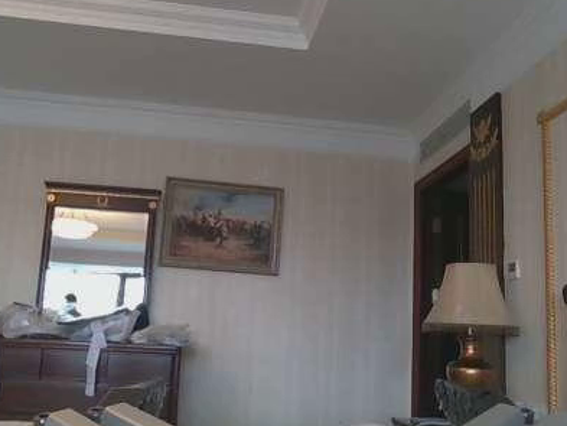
What is the distance between the camera and the spot at [290, 117]?
A) 6.4 feet B) 13.4 feet
B)
Find the distance between the spot at [58, 399] and the spot at [559, 344].
A) 8.3 feet B) 18.1 feet
A)
The spot at [279, 182]: less than 20 feet from camera?
A) Yes B) No
A)
